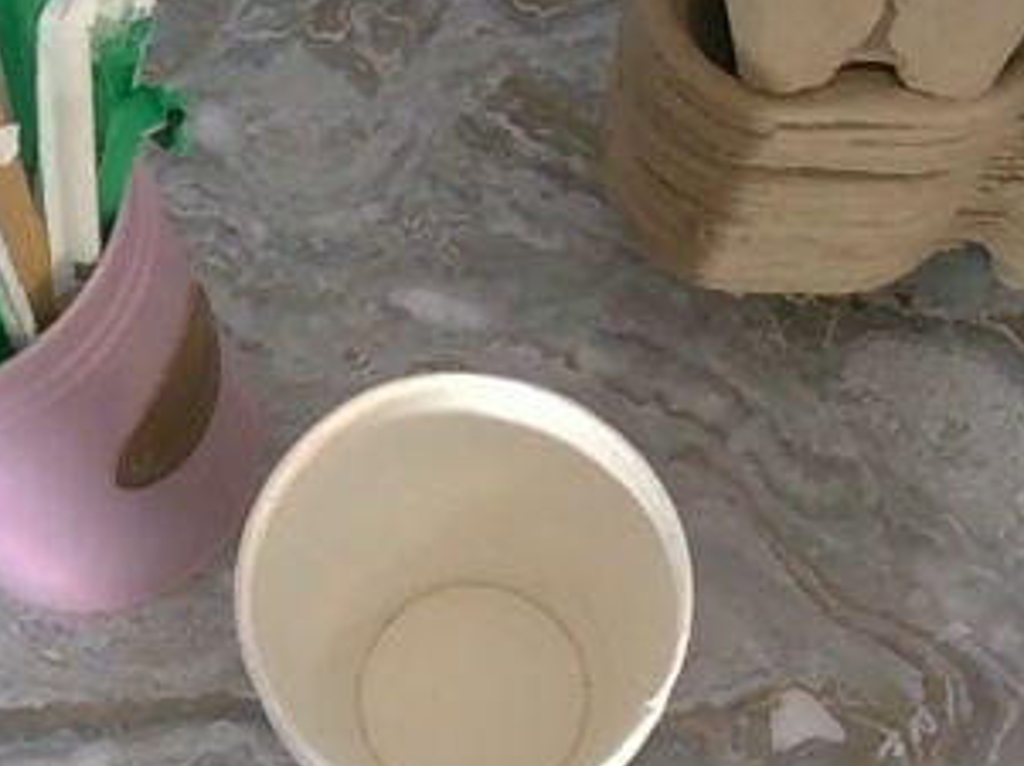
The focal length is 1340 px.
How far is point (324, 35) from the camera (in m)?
0.493
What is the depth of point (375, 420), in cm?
27.1
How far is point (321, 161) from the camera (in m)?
0.474
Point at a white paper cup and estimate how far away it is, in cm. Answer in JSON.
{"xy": [464, 594], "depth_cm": 36.1}
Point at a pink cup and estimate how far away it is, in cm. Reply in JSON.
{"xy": [93, 468], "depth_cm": 33.2}
